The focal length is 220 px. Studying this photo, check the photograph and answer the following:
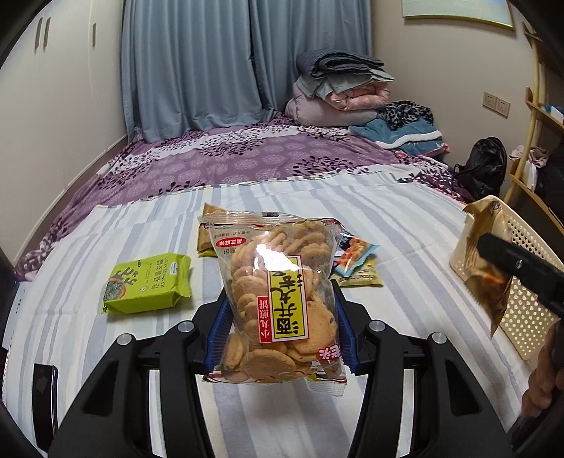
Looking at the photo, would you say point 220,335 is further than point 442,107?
No

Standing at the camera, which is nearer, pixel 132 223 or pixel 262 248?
pixel 262 248

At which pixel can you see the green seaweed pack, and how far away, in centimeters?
[148,284], 24.3 centimeters

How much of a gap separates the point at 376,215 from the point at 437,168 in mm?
819

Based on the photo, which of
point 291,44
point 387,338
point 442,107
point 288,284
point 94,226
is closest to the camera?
point 387,338

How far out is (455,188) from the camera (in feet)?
2.373

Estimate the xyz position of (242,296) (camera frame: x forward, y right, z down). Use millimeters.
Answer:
(88, -16, 28)

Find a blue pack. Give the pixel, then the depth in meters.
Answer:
[354, 255], 0.287 meters

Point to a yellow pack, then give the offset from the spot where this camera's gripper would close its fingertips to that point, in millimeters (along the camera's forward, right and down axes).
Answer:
(360, 278), offset (143, 108, 30)

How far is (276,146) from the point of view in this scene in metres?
0.991

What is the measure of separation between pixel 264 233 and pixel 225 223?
23 millimetres

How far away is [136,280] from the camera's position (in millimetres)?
251

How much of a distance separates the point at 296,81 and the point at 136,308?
1.603 m

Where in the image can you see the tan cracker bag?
(483, 264)

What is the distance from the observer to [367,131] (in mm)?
1141

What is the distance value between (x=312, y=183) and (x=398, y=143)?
0.716 meters

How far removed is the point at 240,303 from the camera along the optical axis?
3.44 inches

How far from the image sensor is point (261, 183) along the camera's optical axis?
69.1cm

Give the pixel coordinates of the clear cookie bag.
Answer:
(279, 299)

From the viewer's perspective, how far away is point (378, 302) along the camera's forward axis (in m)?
0.253

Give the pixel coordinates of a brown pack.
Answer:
(203,232)

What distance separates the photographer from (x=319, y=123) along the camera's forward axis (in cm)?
123.8

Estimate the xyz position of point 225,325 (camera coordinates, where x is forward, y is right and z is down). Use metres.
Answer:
(0.086, -0.023, 0.041)
